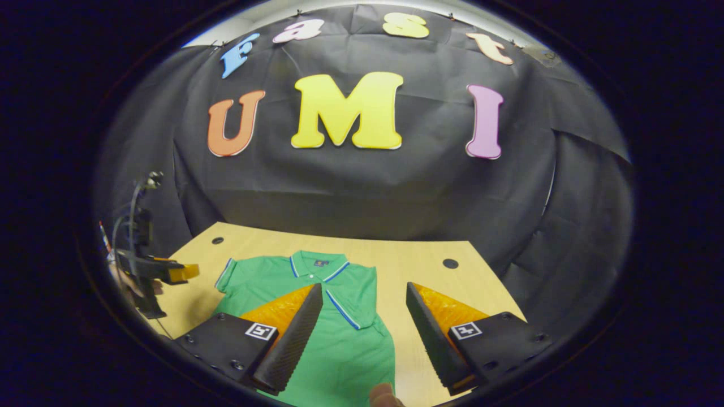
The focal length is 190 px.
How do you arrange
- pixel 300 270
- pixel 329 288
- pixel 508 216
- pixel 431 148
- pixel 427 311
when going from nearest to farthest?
pixel 427 311
pixel 329 288
pixel 300 270
pixel 431 148
pixel 508 216

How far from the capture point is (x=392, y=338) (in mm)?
263

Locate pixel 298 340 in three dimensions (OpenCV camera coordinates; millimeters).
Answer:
(-37, 87, 74)

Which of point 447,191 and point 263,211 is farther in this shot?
point 263,211

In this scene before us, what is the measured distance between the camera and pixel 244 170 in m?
0.560

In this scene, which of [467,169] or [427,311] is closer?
[427,311]

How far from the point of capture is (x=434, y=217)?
0.609 m

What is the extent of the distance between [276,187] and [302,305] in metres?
0.571

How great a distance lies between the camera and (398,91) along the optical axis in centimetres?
45.9

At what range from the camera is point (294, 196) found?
594mm

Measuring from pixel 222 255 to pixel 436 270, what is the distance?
27.37 inches

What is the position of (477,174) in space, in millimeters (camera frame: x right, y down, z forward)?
(398, -135, 525)

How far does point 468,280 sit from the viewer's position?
0.421 m

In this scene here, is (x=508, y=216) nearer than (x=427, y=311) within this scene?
No

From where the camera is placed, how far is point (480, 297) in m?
0.347

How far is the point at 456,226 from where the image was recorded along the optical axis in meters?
0.617

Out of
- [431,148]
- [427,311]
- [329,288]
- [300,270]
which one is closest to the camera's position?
[427,311]

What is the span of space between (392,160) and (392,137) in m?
0.086

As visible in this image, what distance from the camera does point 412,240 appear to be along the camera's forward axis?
0.662 meters

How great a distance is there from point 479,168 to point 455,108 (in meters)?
0.247

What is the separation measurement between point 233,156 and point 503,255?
1.270 meters

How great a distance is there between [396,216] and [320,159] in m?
0.334

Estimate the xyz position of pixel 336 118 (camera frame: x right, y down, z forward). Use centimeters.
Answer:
(-8.2, -32.6, 50.5)
